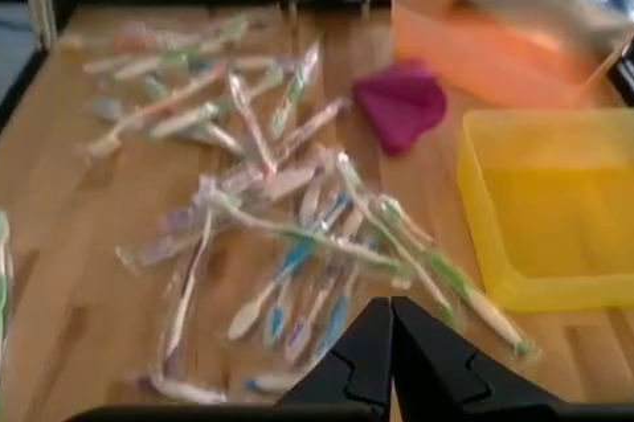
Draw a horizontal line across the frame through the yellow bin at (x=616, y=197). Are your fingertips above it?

No.

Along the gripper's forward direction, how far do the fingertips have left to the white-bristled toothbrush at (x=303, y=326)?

~19.0 centimetres.

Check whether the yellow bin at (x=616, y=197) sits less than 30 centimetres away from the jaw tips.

No.

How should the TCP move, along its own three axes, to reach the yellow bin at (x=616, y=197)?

25.1 centimetres right; 5.7 centimetres down; 32.1 centimetres forward.

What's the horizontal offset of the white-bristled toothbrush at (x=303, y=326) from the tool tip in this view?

5.1 centimetres left.

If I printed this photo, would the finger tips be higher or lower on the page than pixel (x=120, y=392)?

Higher.

